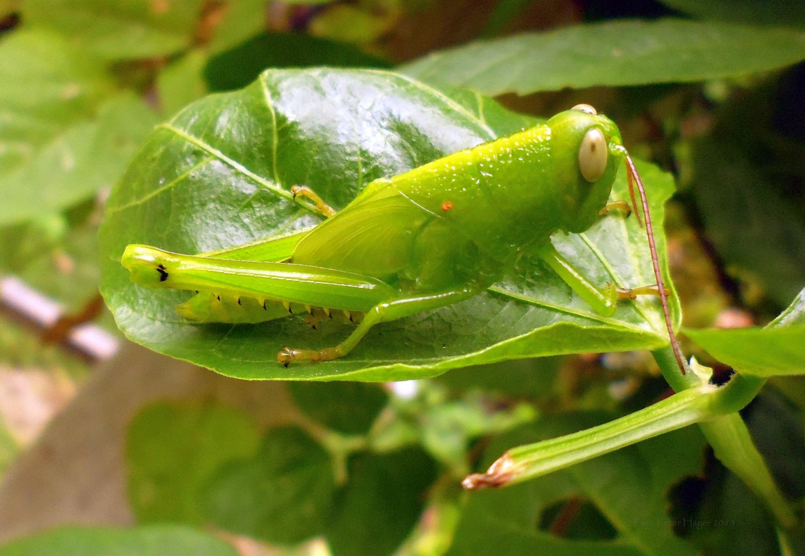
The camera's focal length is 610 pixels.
How wide does the hand have to open to take the glossy green leaf at (x=337, y=158) in inches? Use a full sentence.
A gripper closing on the glossy green leaf at (x=337, y=158) needs an opening of about 1.4 inches.
